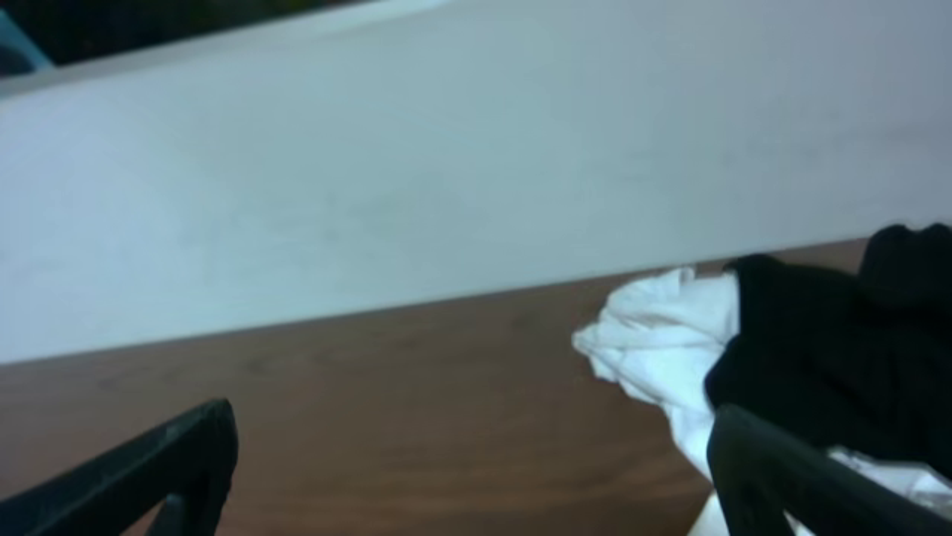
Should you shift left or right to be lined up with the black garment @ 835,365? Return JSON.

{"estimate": "right"}

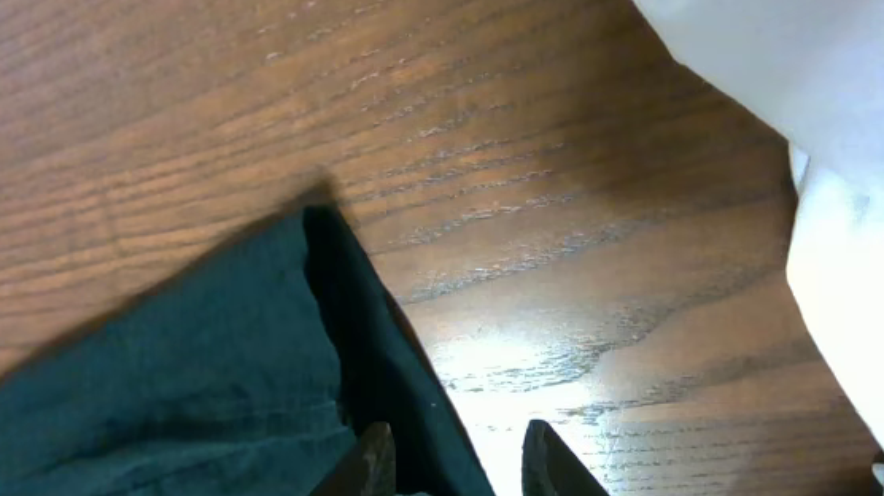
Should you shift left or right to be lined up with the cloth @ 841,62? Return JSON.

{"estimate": "right"}

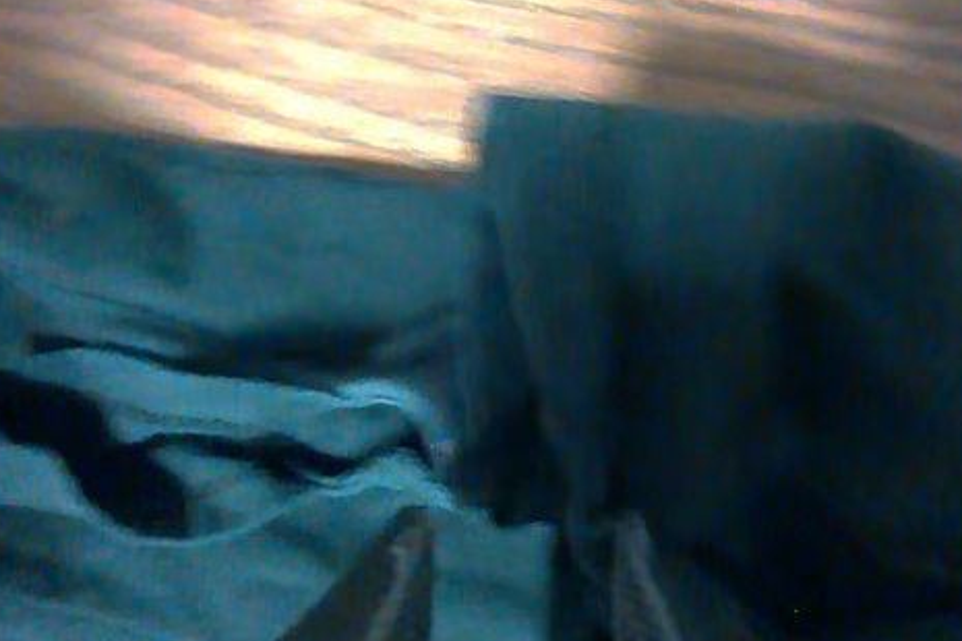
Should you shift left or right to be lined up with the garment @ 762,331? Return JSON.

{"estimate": "right"}

